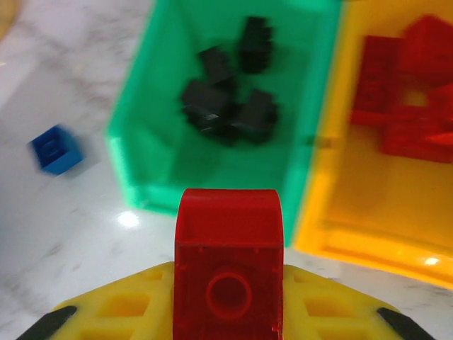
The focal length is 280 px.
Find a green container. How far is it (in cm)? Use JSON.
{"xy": [163, 157], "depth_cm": 22.0}
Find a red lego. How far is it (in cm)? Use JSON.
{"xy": [228, 239], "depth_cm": 8.0}
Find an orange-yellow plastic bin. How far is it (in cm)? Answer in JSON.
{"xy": [378, 209], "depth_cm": 19.8}
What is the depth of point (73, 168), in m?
0.25
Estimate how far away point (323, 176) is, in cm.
13.7
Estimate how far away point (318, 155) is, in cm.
13.8
